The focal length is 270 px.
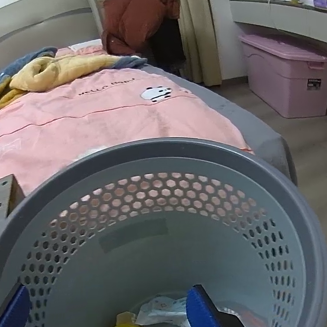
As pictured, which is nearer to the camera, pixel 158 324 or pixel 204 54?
pixel 158 324

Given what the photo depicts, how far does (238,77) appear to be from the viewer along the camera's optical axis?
7.104 ft

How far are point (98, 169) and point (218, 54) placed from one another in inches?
79.67

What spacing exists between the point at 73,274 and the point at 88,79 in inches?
33.58

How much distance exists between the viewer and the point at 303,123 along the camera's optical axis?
5.277 ft

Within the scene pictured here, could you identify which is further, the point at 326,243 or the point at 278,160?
the point at 278,160

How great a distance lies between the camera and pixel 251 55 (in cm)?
179.1

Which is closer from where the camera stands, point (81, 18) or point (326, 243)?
point (326, 243)

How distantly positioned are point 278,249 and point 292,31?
5.706ft

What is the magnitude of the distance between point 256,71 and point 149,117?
5.132 feet

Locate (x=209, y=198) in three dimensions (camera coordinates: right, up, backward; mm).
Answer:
(49, -35, -275)

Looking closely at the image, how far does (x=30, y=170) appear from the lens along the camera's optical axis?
0.447 m

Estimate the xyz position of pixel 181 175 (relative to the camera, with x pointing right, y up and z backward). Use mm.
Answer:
(19, -12, -277)

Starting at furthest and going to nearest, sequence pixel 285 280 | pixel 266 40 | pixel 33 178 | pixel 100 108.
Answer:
pixel 266 40 → pixel 100 108 → pixel 33 178 → pixel 285 280

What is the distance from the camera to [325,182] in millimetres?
1141

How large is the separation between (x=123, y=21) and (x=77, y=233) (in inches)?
56.86

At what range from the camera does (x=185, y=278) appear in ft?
1.167

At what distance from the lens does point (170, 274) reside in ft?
1.168

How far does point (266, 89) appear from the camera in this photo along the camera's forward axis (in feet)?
5.854

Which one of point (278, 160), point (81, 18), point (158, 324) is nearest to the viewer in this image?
point (158, 324)

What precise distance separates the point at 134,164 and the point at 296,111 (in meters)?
1.685

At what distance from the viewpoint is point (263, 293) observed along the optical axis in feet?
0.738

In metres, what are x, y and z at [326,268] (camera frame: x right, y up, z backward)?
(0.102, -0.054, -0.130)
